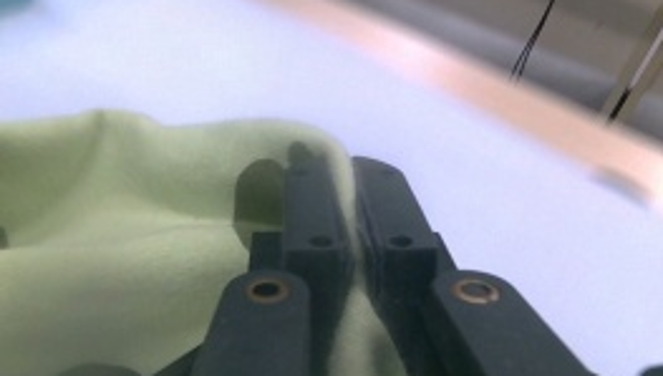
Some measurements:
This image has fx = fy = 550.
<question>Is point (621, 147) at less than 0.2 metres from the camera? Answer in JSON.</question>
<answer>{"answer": false}</answer>
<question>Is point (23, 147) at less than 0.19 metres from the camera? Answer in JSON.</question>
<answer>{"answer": true}</answer>
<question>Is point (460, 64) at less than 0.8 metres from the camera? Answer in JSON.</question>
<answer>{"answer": true}</answer>
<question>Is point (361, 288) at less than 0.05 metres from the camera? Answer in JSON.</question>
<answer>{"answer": false}</answer>
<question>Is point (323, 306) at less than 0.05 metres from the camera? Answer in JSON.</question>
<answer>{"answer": false}</answer>
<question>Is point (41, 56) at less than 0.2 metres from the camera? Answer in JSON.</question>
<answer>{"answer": false}</answer>
